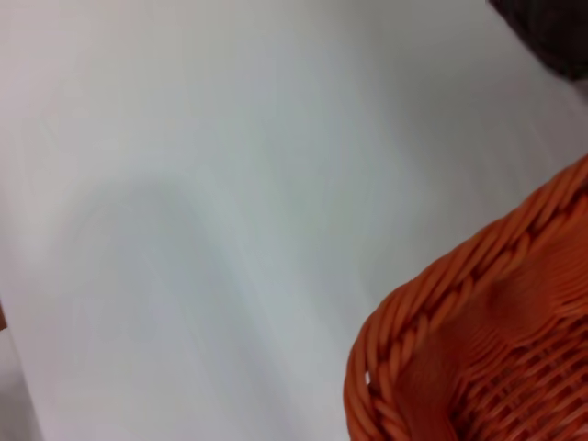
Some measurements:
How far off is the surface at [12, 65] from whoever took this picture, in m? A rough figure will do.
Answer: Around 0.33 meters
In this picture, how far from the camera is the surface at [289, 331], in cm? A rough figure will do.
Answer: Around 27 centimeters
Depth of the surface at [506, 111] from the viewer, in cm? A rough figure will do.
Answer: Around 28 centimeters
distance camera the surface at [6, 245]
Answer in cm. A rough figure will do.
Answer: Around 30 centimeters
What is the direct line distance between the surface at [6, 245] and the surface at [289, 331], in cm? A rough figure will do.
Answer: Around 16 centimeters
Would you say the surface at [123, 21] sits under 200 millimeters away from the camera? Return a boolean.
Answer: False
